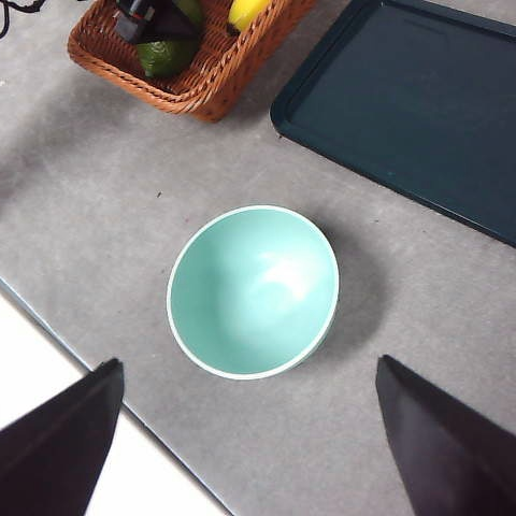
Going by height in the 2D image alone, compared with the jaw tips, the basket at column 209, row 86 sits higher.
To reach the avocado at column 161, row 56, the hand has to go left.
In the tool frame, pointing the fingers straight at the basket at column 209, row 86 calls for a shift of 3.2 centimetres left and 5.9 centimetres up.
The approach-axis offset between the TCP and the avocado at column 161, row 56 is 38.0 centimetres.
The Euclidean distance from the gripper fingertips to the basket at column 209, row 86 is 31.4 centimetres.
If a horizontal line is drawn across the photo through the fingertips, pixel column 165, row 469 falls below it.
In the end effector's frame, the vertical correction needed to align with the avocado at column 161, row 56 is 8.2 centimetres up.
